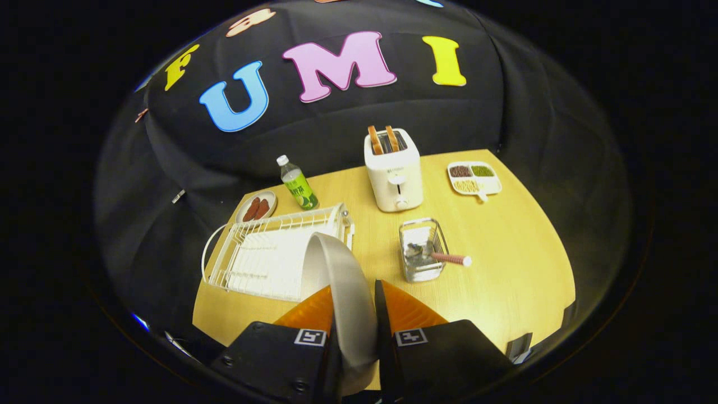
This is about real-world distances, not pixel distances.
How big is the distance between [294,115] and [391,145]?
41.0cm

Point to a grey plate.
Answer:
(343, 280)

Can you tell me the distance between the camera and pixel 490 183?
434mm

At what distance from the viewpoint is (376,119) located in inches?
23.23

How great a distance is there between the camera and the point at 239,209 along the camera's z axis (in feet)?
2.014

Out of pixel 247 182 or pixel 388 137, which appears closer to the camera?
pixel 388 137

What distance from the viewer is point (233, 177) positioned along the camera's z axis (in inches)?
28.47

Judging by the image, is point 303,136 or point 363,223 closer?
point 363,223

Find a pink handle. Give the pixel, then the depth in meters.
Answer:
(451, 258), 0.228 meters

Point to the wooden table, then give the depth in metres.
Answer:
(505, 247), 0.308 metres

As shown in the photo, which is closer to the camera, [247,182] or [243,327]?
[243,327]

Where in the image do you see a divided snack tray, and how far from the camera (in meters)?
(474,178), 0.456 meters

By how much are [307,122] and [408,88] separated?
0.388 metres

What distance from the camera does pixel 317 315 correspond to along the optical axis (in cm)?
8.7

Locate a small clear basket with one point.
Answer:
(421,249)

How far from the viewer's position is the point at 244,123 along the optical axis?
1.723 ft

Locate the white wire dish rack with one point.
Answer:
(269, 252)

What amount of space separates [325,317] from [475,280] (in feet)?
1.057

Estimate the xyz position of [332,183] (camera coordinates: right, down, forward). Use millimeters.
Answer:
(-108, -103, 619)

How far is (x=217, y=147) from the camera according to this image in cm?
57.7

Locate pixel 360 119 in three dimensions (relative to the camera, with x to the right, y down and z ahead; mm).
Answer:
(-12, -368, 587)

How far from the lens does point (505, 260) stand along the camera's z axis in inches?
11.29

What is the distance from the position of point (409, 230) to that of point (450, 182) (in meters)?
0.250
